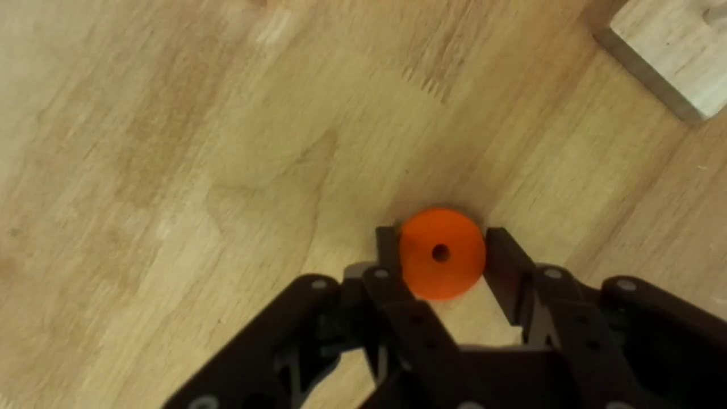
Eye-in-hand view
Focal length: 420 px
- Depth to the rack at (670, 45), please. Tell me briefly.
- Estimated at 6.2 inches.
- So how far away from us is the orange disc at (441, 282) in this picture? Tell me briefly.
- Maybe 6.3 inches.
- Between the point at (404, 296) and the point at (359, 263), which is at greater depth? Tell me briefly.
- The point at (359, 263) is more distant.
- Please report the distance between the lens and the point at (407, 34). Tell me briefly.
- I'd say 6.8 inches.
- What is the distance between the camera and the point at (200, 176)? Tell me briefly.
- About 7.1 inches.
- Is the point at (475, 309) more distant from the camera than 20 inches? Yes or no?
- No
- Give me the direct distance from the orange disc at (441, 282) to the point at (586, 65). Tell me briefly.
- About 4.2 inches, straight-line.
